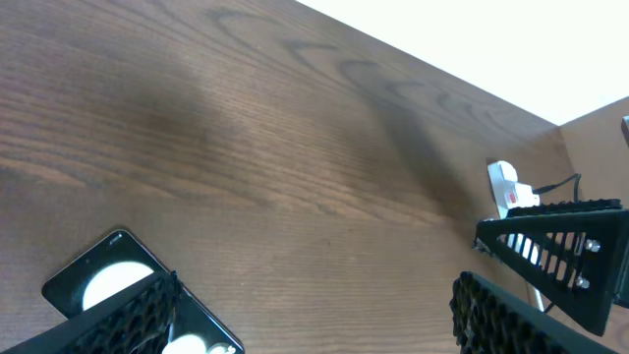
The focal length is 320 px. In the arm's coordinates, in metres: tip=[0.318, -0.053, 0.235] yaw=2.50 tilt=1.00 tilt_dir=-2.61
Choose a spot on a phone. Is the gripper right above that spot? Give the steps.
Phone: pixel (119, 261)
Going straight down, the gripper lands at: (174, 311)
Offset right in the image ≈ -0.053 m
Offset up in the image ≈ 0.038 m
Image right, in the arm's axes = (cos(yaw), sin(yaw)) = (cos(2.50), sin(2.50)) = (-0.801, 0.598)
Image up, in the arm's axes = (-sin(yaw), cos(yaw)) = (-0.598, -0.801)
Move = offset right · image right + offset up · image up = -0.053 · (-0.801, 0.598) + 0.038 · (-0.598, -0.801) = (0.020, -0.062) m
Goal = tip + move = (0.318, -0.053) + (0.020, -0.062) = (0.338, -0.115) m
Distance to move = √(0.020² + (-0.062)²) = 0.065 m
Lined up (within 0.02 m)? 0.065 ≥ 0.02, so no
